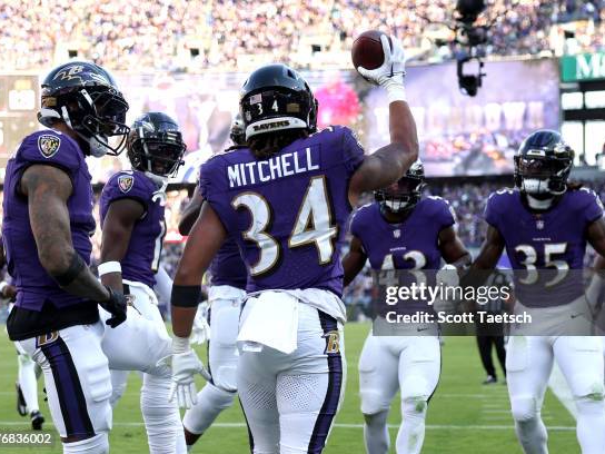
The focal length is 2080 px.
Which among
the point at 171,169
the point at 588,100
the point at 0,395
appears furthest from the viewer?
the point at 588,100

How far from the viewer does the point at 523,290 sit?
1256 centimetres

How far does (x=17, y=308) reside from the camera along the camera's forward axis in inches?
335

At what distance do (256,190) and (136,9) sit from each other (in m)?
66.9

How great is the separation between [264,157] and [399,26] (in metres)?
62.1

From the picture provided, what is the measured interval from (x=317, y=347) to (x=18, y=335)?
4.74ft

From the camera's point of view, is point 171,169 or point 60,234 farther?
point 171,169

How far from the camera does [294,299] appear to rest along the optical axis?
7684 mm

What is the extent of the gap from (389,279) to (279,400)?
18.2 ft

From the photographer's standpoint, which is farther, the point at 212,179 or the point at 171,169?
the point at 171,169

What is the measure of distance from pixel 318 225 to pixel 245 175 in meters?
0.34

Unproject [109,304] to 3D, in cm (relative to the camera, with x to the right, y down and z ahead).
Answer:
(-79, 31, 848)

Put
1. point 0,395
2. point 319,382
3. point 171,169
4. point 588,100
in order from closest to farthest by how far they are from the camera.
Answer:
point 319,382 < point 171,169 < point 0,395 < point 588,100

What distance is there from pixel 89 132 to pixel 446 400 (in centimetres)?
1361

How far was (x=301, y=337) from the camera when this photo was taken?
7.61 m

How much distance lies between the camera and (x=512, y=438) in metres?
16.8

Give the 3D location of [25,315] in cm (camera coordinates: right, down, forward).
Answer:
(-112, 36, 842)

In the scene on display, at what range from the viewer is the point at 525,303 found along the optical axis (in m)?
12.5

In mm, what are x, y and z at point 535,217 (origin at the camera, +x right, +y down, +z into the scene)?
(1387, -56, 12393)

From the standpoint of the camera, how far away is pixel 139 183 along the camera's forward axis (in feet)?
37.2

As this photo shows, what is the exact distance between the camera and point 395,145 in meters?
7.94

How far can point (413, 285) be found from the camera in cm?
1315

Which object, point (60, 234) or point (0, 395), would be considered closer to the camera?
point (60, 234)
